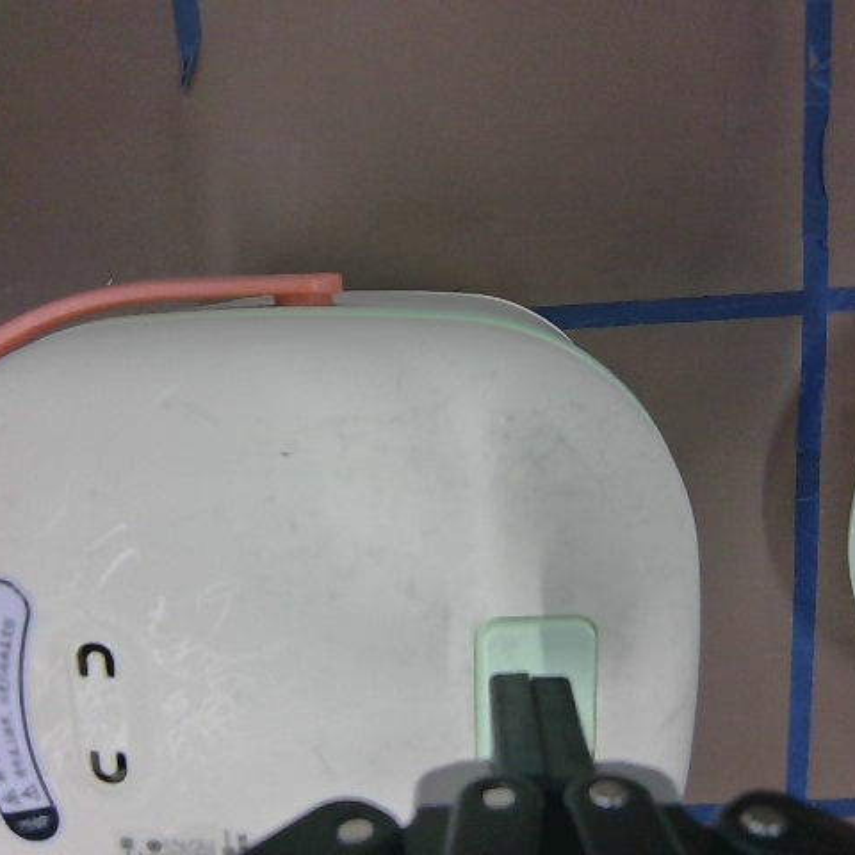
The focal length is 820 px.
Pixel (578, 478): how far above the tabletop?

18.2 cm

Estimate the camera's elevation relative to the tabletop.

34.4 cm

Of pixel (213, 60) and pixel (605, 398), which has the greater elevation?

pixel (605, 398)

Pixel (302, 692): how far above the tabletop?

18.7 cm

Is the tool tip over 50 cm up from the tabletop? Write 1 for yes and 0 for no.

0

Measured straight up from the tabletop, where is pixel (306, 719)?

18.7 cm

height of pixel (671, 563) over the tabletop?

17.9 cm

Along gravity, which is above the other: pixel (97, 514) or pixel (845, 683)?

pixel (97, 514)

